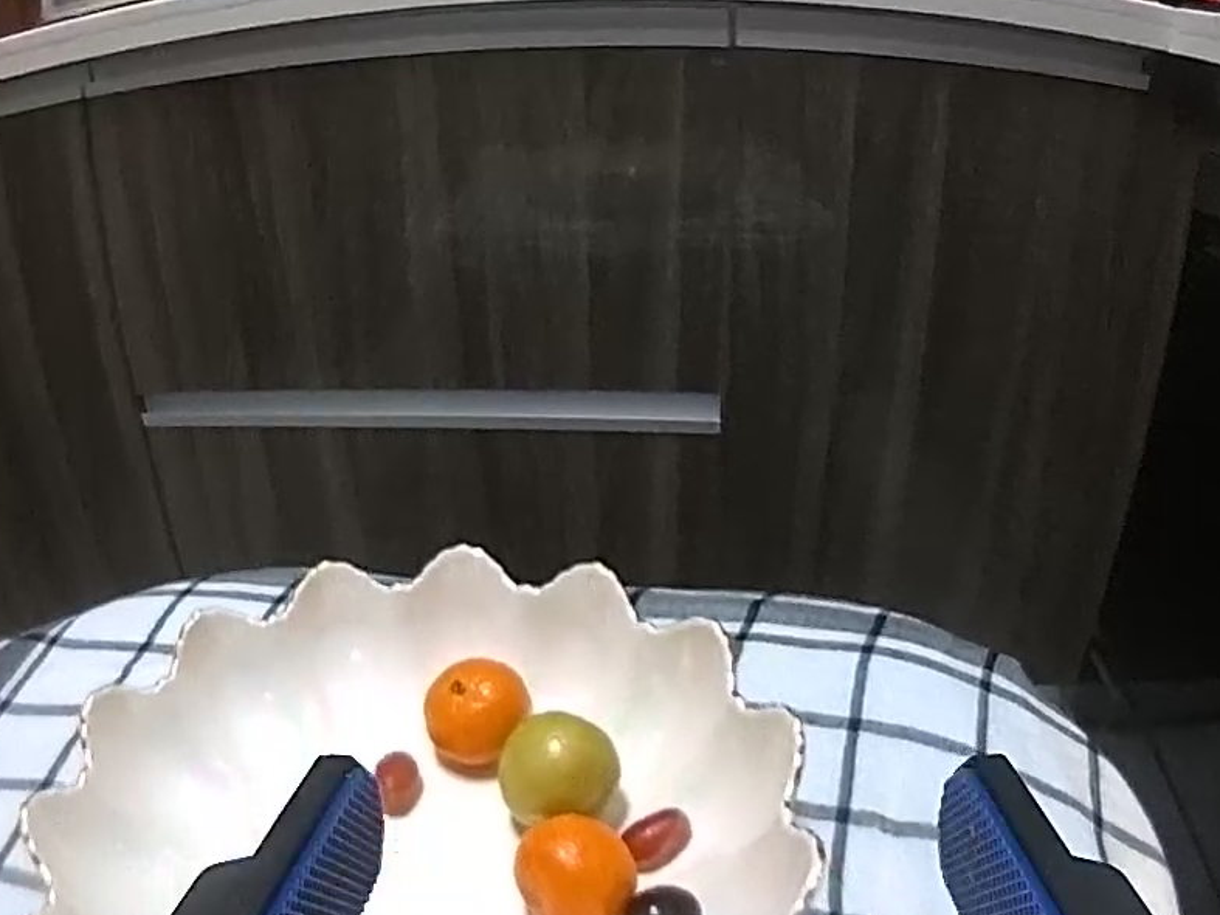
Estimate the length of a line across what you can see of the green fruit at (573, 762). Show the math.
Actual size ≈ 4.7 cm
Edges: (496, 773), (617, 757)
Size in the image = √((617 - 496)² + (773 - 757)²) = 122 px
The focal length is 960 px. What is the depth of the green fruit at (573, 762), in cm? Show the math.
Depth = focal length × actual size / size in the image = 960 × 4.7 / 122 = 37.0 cm
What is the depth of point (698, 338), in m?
0.827
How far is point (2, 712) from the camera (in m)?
0.405
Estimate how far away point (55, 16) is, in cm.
111.8
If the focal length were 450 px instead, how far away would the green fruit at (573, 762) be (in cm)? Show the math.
Depth = focal length × actual size / size in the image = 450 × 4.7 / 122 = 17.3 cm
